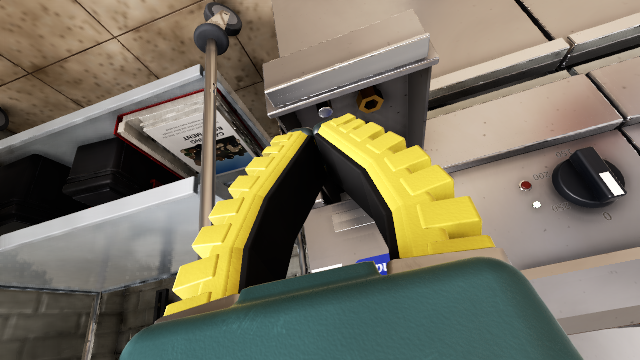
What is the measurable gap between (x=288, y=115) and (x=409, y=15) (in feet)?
0.435

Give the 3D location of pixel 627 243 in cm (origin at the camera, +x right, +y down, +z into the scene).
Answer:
(31.2, 6.4, 28.4)

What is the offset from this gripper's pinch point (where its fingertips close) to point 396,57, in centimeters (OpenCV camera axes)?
(5.3, -7.1, 5.5)

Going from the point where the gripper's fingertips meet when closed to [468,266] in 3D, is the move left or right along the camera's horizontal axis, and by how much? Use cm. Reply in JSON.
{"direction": "right", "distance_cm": 2.4}

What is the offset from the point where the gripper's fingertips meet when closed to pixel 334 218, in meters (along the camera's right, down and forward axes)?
(0.019, 0.067, 0.238)

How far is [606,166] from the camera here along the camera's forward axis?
289 millimetres

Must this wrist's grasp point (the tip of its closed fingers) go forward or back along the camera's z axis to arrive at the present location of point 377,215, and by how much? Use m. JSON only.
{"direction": "back", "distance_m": 0.047}

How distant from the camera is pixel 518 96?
36.5cm

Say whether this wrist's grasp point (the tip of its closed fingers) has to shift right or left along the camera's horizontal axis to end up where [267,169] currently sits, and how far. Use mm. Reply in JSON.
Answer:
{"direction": "left", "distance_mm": 22}

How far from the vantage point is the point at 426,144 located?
1.219 ft

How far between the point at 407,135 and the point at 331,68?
0.703 ft

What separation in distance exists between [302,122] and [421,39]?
16.3 cm

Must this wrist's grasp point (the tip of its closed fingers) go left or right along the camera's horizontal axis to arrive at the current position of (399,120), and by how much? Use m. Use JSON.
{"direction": "right", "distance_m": 0.098}

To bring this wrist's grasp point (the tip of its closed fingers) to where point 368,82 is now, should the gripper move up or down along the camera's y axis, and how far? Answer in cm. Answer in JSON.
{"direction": "up", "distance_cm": 5.8}

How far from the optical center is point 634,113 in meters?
0.318

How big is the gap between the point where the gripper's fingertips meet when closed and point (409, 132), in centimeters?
25.5

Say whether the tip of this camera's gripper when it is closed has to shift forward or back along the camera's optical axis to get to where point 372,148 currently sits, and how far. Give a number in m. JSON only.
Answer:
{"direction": "back", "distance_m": 0.040}

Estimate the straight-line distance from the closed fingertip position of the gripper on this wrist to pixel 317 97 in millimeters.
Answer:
88

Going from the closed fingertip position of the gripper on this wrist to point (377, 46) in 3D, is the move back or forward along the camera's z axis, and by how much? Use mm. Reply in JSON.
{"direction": "forward", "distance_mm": 78}

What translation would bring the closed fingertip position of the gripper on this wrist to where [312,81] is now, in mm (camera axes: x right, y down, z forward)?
(-6, -56, 62)
